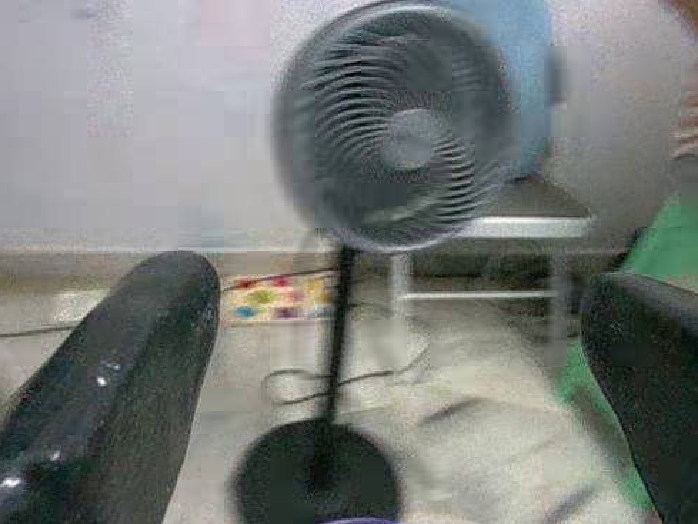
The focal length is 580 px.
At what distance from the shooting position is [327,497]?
3.079 feet

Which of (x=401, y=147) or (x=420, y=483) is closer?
(x=401, y=147)

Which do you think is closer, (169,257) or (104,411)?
(104,411)

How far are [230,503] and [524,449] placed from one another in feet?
1.80

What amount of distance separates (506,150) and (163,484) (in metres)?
0.59

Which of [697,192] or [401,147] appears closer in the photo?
[401,147]

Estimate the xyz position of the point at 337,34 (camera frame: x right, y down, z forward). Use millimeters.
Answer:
(-10, -209, 530)

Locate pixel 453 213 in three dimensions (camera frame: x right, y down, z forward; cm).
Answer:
(11.5, -5.3, 63.2)

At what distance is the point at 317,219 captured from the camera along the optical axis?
59.3cm

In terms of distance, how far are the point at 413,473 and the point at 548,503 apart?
0.792 ft

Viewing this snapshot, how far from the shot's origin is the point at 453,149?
23.98 inches

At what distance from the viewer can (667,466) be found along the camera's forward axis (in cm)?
7.7

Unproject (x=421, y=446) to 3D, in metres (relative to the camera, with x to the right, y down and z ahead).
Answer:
(0.136, 0.342, 1.079)

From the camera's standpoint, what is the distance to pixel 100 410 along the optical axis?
0.195ft

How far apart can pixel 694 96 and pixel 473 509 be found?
2.534 feet

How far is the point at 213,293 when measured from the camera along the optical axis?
9.6 cm

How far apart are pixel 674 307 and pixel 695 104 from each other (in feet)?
3.32

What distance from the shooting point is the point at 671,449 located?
0.08 m

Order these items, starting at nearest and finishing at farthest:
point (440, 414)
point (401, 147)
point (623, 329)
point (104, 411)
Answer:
point (104, 411) < point (623, 329) < point (401, 147) < point (440, 414)

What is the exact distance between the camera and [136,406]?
0.07 m

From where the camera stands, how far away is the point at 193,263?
0.09 metres

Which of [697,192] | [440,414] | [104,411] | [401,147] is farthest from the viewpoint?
[440,414]

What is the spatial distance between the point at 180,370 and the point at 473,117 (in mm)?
572
